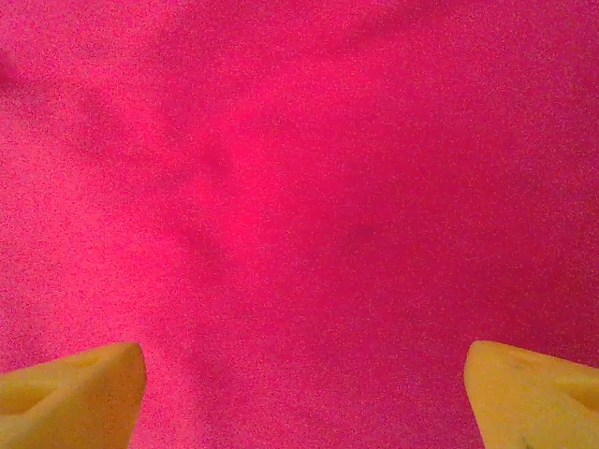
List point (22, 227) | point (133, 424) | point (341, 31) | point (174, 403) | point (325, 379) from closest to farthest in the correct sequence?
point (133, 424), point (341, 31), point (325, 379), point (174, 403), point (22, 227)

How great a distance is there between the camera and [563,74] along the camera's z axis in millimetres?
90

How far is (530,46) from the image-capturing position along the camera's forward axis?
3.63 inches

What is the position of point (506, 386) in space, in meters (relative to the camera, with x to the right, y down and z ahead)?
(0.042, 0.035, 0.076)

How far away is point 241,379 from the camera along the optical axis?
0.503 feet

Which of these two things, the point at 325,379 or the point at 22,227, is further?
the point at 22,227

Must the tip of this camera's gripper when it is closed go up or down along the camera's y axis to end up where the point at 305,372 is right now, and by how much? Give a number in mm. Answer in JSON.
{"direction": "down", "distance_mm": 23}

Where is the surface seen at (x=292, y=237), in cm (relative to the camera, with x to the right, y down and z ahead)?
(-0.4, 0.6, 13.1)

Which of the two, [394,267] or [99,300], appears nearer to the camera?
[394,267]

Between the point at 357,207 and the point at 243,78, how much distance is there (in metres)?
0.06

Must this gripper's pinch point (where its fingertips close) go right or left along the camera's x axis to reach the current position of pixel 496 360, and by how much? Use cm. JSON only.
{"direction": "right", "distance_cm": 4.2}

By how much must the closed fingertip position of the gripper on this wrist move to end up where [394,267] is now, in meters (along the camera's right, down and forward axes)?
(0.029, -0.020, 0.025)

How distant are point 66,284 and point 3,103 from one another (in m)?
0.10

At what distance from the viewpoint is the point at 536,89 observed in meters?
0.09

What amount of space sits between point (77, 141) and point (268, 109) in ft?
0.33

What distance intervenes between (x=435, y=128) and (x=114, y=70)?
12.9 cm

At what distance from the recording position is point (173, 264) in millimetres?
156

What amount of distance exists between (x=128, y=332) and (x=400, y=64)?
16.6 centimetres

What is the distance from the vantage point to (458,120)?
4.02 inches

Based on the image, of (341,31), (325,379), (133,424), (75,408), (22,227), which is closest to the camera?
(75,408)

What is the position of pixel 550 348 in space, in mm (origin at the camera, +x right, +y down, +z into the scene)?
(71, 37, 104)

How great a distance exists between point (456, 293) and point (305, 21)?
96mm

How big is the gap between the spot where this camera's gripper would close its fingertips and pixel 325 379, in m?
0.05

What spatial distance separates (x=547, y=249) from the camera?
0.10 metres

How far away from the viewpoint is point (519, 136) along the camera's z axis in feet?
0.32

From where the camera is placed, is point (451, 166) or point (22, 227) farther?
point (22, 227)

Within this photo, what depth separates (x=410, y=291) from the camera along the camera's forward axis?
0.12 metres
